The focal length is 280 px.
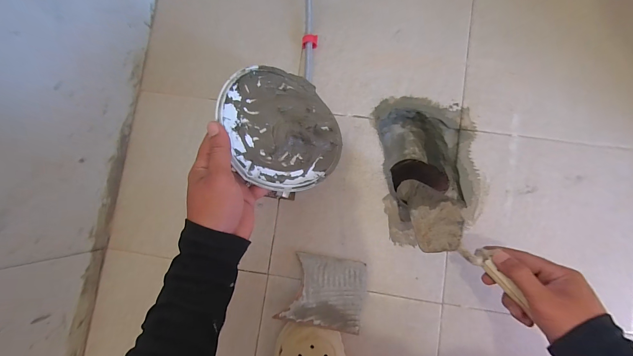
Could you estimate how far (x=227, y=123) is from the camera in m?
0.311

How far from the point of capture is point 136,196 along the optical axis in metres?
0.504

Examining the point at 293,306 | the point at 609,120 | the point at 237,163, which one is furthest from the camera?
the point at 609,120

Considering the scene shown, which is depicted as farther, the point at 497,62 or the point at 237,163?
the point at 497,62

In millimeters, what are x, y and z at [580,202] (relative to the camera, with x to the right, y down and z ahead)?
(435, 40, 454)

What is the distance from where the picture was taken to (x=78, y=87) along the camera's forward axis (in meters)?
0.390

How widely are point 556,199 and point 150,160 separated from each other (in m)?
0.713

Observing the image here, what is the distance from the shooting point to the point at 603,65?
481 mm

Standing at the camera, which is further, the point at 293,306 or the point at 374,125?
the point at 374,125

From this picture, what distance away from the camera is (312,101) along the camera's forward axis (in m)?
0.400

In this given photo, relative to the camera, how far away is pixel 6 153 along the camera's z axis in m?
0.338

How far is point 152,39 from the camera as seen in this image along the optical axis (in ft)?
1.690

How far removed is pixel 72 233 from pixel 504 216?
693 mm

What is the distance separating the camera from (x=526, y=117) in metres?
0.473

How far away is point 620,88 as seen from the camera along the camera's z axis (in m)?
0.481

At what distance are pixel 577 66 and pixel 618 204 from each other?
240 mm

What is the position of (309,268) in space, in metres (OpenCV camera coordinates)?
(-0.012, 0.151, 0.458)

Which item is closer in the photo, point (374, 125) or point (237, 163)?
point (237, 163)

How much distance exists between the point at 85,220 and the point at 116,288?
15.9 cm

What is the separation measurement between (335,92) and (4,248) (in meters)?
0.507

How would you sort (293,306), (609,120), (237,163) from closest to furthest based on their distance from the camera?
1. (237,163)
2. (293,306)
3. (609,120)

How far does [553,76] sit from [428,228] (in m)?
0.359

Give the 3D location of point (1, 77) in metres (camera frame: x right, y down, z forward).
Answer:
(-0.362, -0.116, 0.317)
